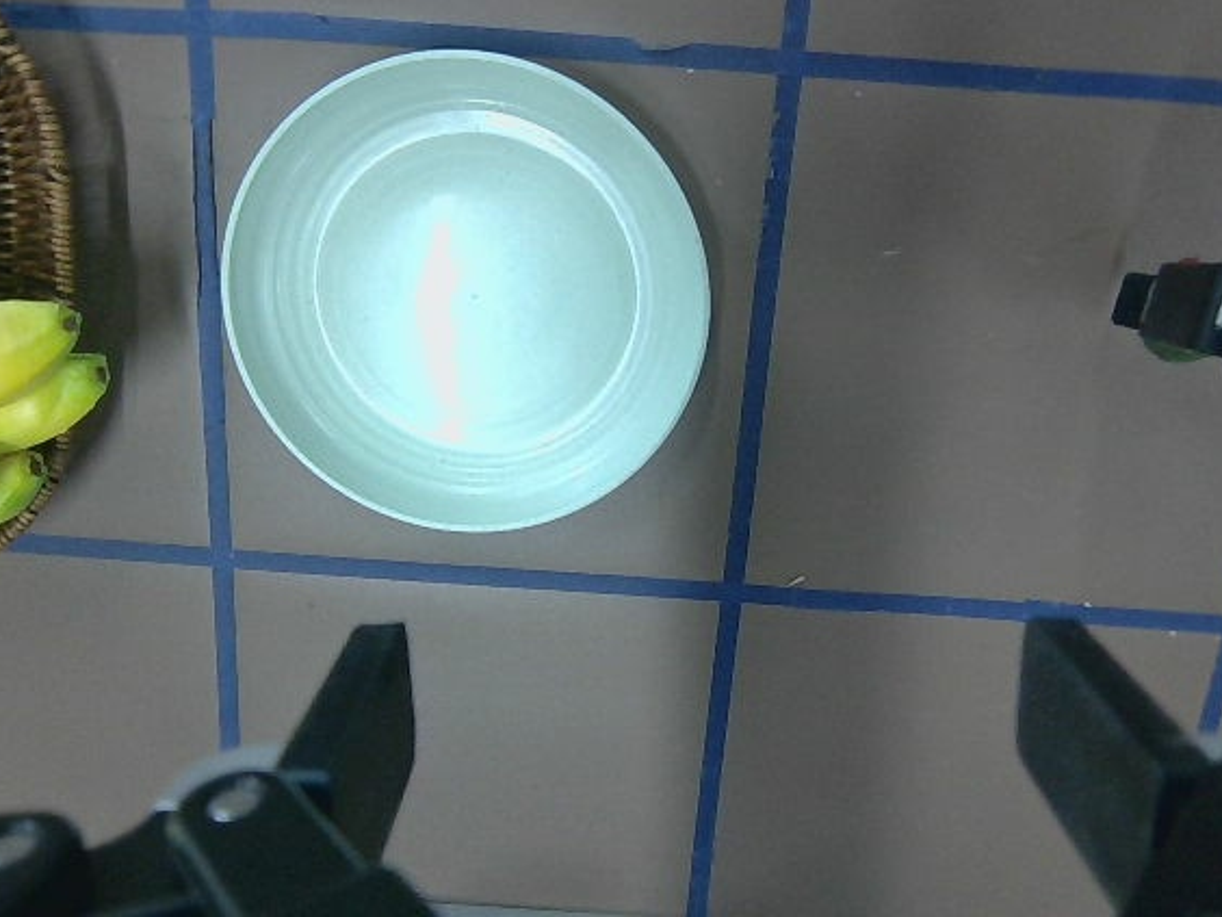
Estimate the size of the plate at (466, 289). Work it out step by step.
Actual span ≈ 19.7 cm
Opposite edges: (222, 290), (707, 290)
Span in pixels = 707 - 222 = 485 px
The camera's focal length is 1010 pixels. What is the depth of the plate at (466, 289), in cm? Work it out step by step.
Distance = focal length × actual span / span in pixels = 1010 × 19.7 / 485 = 41.0 cm
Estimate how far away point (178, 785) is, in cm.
50.7
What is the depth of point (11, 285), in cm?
42.4
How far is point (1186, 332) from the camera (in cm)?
31.4
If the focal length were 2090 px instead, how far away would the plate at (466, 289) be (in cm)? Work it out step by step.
Distance = focal length × actual span / span in pixels = 2090 × 19.7 / 485 = 84.9 cm
